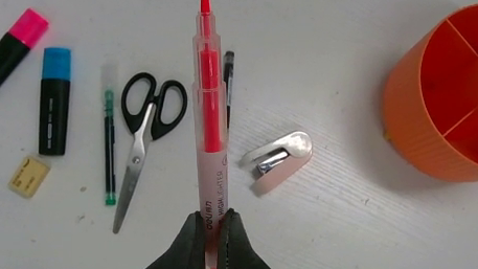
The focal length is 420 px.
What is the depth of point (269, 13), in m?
0.44
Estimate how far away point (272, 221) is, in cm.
40.1
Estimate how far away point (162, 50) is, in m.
0.42
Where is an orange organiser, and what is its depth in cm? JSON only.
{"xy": [475, 97], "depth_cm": 32.8}
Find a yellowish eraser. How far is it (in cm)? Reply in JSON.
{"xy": [31, 173], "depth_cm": 38.0}
